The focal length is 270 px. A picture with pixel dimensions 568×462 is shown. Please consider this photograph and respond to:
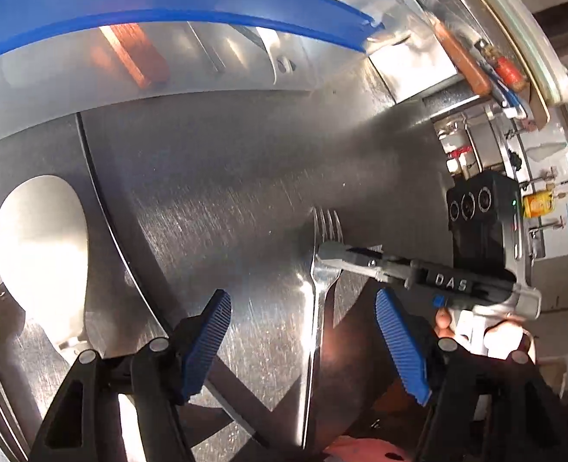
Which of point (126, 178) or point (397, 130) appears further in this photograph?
point (397, 130)

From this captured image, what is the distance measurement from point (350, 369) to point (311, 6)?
0.935ft

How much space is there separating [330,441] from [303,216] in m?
0.221

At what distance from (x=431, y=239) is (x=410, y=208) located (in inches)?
2.85

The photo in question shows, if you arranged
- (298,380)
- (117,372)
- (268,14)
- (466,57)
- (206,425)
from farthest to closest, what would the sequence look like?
(466,57)
(298,380)
(206,425)
(268,14)
(117,372)

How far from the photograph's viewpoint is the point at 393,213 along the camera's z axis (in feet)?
1.012

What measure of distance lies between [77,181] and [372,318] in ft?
0.934

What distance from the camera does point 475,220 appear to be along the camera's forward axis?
15.9cm

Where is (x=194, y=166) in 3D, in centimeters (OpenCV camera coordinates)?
(-6.5, -4.6, 18.0)

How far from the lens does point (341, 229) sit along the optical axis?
0.245 m

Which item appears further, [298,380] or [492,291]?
[298,380]

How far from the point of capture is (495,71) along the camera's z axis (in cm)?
25.7

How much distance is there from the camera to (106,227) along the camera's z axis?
0.139 m

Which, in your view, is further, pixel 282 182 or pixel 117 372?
pixel 282 182

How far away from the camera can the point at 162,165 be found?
0.167 metres

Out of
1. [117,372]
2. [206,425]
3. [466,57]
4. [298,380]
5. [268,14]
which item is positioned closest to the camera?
[117,372]

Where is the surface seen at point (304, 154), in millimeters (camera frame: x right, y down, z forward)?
(19, -71, 242)

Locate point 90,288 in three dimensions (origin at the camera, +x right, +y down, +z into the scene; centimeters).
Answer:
(-11.6, 3.4, 12.5)

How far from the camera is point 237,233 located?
19.0cm

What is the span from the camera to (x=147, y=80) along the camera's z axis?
0.161 meters

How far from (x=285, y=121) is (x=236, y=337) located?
192 mm

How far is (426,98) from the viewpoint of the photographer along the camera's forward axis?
45.1 cm

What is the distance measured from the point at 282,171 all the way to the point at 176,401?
192 millimetres
